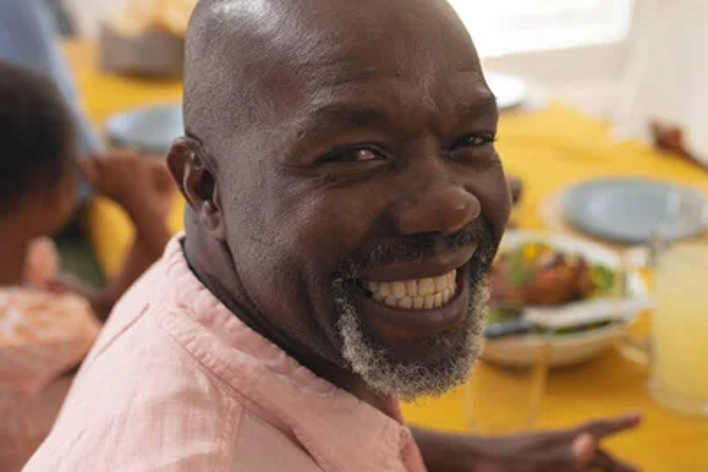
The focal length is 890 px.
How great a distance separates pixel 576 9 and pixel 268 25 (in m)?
4.21

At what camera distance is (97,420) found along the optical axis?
577 mm

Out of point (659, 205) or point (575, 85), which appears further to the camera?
point (575, 85)

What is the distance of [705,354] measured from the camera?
1049mm

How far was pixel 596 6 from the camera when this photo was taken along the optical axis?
4489mm

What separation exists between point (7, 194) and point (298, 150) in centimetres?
83

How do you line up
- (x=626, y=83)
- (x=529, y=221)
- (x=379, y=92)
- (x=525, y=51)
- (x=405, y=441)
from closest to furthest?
(x=379, y=92) < (x=405, y=441) < (x=529, y=221) < (x=626, y=83) < (x=525, y=51)

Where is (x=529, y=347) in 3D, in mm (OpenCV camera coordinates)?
(215, 138, 1080)

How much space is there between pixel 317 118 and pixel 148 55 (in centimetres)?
183

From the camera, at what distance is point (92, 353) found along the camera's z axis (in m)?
0.76

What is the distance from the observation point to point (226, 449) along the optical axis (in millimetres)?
575

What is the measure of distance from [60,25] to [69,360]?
2.35 metres

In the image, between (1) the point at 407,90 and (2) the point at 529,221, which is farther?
(2) the point at 529,221

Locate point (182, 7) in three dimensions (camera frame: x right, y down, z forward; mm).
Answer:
(-463, -617, 2427)

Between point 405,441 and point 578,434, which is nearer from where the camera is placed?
point 405,441

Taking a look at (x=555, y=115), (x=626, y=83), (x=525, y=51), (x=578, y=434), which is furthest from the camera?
(x=525, y=51)

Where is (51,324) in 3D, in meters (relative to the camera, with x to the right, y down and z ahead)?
(-0.40, 0.12, 1.21)

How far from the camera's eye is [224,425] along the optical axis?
590mm

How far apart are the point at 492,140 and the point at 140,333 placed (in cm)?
30

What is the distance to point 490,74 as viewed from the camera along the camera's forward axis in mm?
2202

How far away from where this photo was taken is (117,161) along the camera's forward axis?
1.40 meters

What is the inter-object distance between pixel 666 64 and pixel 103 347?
7.42 ft

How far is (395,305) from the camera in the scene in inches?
24.4
